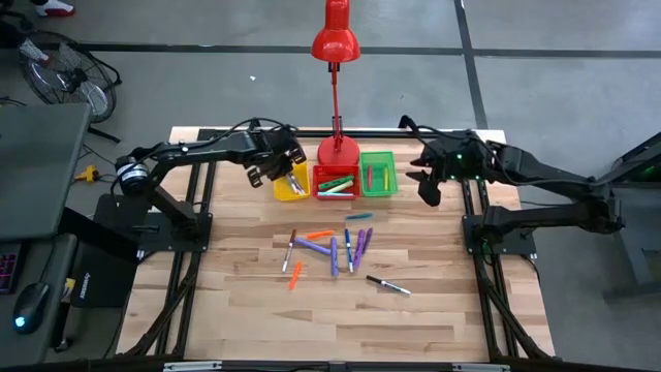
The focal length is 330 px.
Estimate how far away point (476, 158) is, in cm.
68.7
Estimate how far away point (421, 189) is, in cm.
76.6
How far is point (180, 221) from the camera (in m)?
0.89
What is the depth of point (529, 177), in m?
0.66
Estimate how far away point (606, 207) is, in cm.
65.8
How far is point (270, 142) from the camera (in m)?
0.83
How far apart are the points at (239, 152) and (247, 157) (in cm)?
2.7
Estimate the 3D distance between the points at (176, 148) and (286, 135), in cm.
26.0
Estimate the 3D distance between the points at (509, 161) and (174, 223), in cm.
82.9
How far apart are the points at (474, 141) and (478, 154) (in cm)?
4.0
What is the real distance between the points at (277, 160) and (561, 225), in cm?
73.1
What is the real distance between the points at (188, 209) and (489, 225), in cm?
82.5
